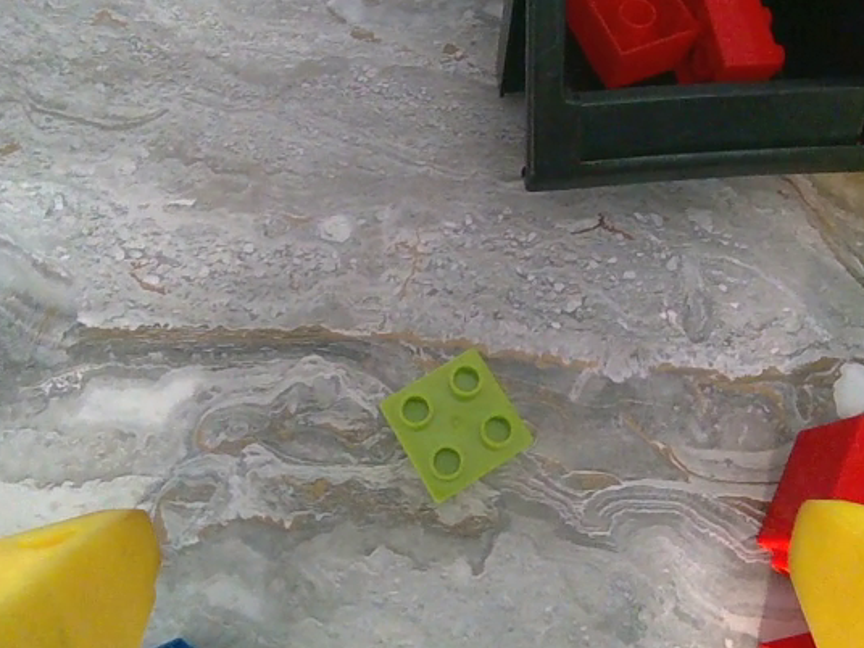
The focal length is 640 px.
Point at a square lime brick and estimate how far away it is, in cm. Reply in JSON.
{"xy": [456, 424], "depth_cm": 17.4}
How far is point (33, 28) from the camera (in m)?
0.24
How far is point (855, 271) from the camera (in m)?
0.22
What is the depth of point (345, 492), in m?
0.18
